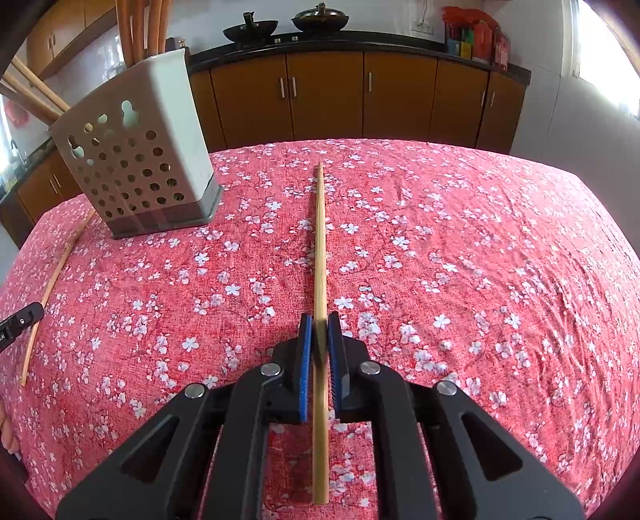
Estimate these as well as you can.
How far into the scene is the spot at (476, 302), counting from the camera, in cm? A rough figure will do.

It's about 13 cm away.

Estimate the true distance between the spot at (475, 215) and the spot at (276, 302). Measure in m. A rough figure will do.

About 0.18 m, straight-line.

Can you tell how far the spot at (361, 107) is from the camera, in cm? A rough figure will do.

It's 110 cm away.

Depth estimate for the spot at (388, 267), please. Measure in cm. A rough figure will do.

15 cm or so.

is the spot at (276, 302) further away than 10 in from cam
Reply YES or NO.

NO

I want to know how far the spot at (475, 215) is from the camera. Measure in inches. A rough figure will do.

Around 7 in.

